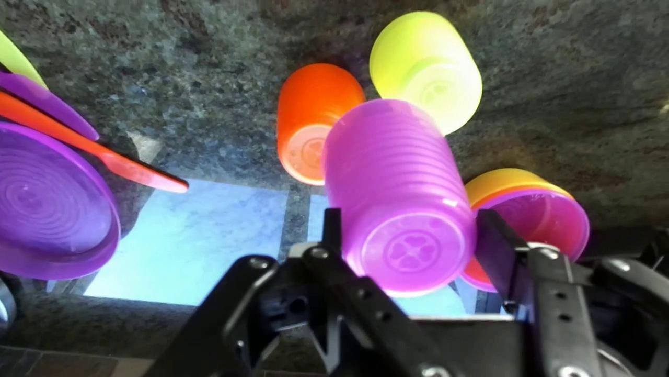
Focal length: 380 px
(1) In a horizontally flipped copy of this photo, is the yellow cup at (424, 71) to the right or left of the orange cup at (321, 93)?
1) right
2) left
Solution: 2) left
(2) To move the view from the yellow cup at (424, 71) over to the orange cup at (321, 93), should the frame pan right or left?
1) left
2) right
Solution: 1) left
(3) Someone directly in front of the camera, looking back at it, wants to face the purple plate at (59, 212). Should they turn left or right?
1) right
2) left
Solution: 1) right
